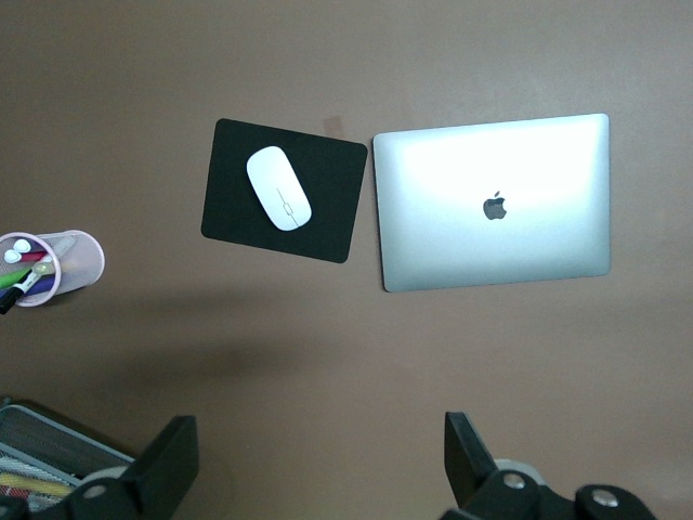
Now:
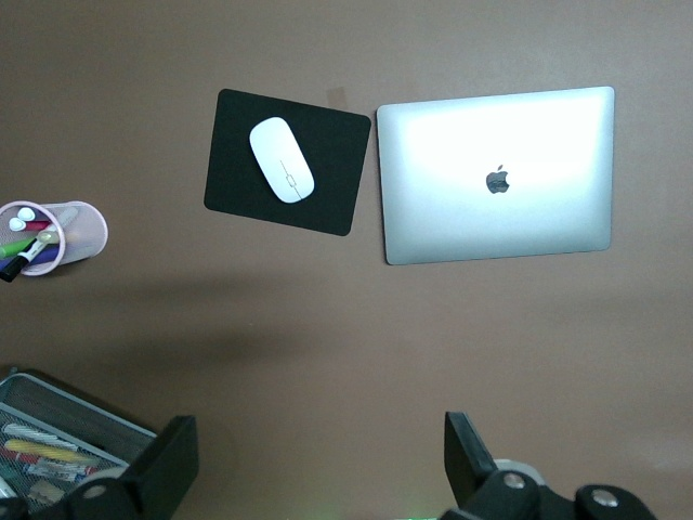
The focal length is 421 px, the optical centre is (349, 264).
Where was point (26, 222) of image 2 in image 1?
[22, 254]
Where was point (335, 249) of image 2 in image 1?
[332, 276]
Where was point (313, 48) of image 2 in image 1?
[309, 78]
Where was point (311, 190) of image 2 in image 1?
[308, 217]
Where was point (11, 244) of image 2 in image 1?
[6, 275]
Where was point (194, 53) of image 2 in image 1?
[191, 84]
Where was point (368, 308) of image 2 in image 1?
[367, 335]
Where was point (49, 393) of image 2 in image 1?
[42, 425]
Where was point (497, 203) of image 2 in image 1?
[495, 229]
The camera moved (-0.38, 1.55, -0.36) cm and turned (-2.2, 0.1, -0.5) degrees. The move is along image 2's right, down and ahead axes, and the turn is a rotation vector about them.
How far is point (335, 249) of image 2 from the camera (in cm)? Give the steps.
Same point in image 1: (332, 276)
Lens distortion: small
With the camera's turn undone = (332, 276) rotated by (2.2, -0.1, 0.5) degrees = (331, 260)
Parallax in y = 260 - 249 = 11 px
Pixels from centre = 260 - 264 = -4 px
Depth = (focal length * move down - pixels from centre * move ahead) / parallax = (421 * 1.55 - (-4) * (-0.36)) / 11 = (652.55 - 1.44) / 11 = 651.11 / 11 = 59.2 cm
